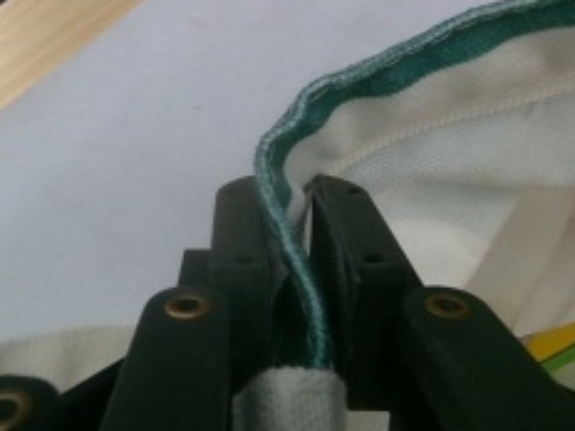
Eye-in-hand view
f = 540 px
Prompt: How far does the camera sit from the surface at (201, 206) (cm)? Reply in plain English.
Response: From the lens, the surface at (201, 206) is about 23.0 cm away.

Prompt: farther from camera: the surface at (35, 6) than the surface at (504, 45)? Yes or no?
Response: yes

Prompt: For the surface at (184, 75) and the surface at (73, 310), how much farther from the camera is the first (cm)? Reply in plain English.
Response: The camera's distance to the surface at (184, 75) is greater than its distance to the surface at (73, 310) by 5.2 cm.

